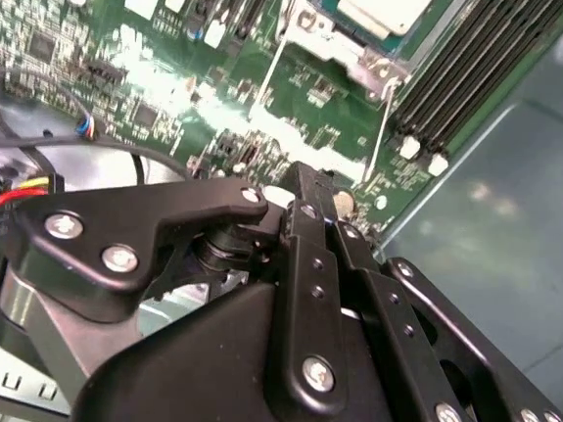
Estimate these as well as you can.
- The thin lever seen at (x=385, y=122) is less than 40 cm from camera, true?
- Yes
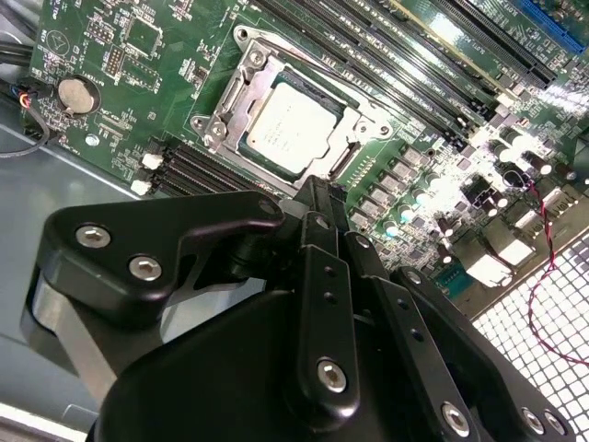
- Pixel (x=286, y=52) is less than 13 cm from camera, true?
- No
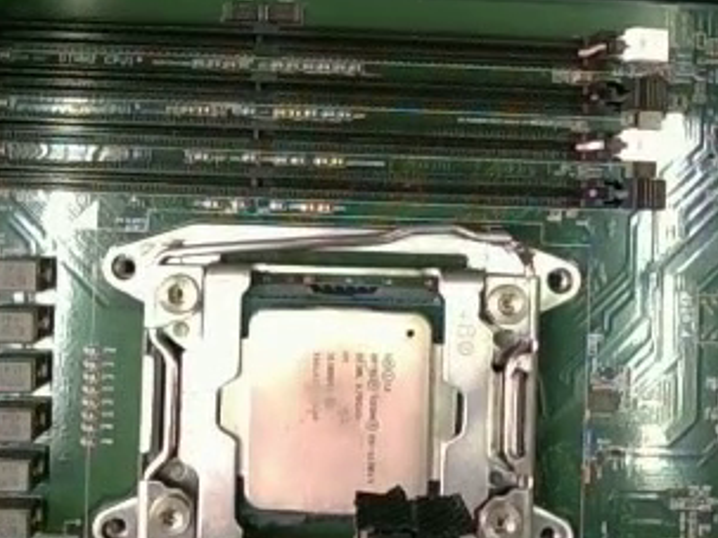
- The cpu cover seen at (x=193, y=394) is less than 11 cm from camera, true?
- No
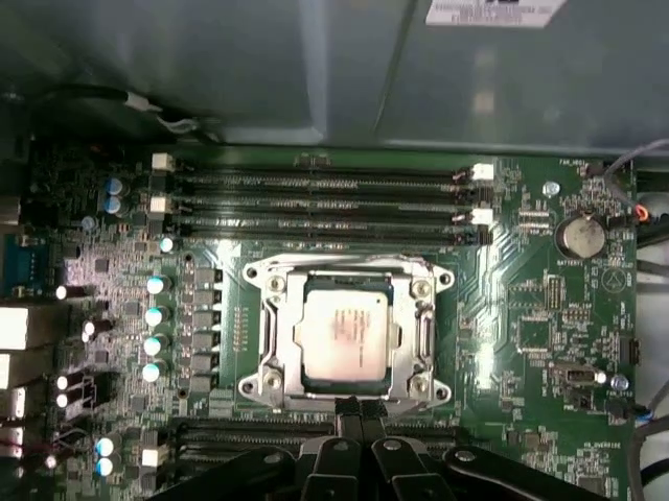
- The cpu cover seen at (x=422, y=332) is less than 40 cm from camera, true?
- Yes
